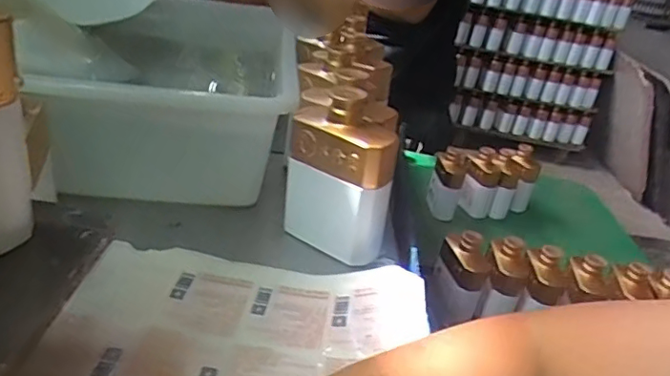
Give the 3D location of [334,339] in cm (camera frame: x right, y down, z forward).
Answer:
(0.0, 12.9, 47.0)

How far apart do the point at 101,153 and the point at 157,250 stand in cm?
17.8

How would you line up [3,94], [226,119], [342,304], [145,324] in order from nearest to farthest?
[3,94] → [145,324] → [342,304] → [226,119]

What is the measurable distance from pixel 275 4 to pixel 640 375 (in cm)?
150.1

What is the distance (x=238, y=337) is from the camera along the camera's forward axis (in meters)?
0.463

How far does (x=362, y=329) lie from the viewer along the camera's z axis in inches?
18.75

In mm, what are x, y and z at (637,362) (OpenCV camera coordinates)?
(142, 82, 259)

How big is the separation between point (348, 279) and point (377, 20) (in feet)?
5.114

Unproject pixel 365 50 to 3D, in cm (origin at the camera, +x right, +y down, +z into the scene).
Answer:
(4.6, -21.2, 84.3)

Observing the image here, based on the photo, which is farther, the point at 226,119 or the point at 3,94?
the point at 226,119

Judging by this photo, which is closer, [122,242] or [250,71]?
[122,242]

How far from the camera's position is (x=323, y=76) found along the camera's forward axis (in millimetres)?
677

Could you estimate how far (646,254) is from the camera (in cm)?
182.6

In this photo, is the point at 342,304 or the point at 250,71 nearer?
the point at 342,304

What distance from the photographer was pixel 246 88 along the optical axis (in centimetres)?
100.4

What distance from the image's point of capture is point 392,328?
46.6 cm

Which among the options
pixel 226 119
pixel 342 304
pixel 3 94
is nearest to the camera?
pixel 3 94

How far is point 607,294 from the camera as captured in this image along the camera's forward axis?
0.989 meters

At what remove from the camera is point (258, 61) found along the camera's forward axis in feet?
3.195

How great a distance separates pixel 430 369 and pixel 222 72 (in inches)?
33.34

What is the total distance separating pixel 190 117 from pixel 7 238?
296 millimetres

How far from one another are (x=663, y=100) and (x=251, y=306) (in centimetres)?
216.6

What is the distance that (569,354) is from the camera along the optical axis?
281mm
